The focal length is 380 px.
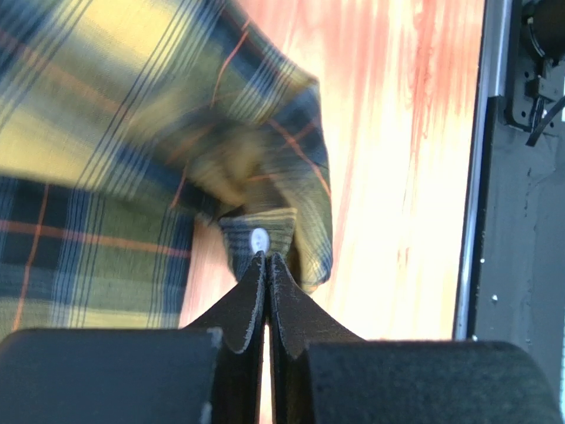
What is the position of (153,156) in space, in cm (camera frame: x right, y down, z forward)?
(-7.3, -3.1, 21.4)

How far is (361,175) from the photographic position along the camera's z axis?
311mm

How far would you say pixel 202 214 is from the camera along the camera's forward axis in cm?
24.7

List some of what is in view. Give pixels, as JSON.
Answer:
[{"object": "cuff", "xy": [264, 231]}]

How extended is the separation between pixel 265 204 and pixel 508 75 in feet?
0.97

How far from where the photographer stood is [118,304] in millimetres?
215

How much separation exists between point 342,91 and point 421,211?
4.80 inches

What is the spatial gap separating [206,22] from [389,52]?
0.546ft

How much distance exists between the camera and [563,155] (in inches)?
15.76

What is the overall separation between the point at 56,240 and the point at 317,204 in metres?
0.15

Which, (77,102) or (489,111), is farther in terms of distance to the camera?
(489,111)

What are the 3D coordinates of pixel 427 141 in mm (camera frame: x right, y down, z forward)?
(127, -62, 339)

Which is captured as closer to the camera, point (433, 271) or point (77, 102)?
point (77, 102)

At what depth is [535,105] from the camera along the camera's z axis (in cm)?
38.1

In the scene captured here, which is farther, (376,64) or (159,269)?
(376,64)

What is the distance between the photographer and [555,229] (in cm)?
39.0

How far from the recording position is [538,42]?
1.220 ft

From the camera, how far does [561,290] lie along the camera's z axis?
1.271 feet
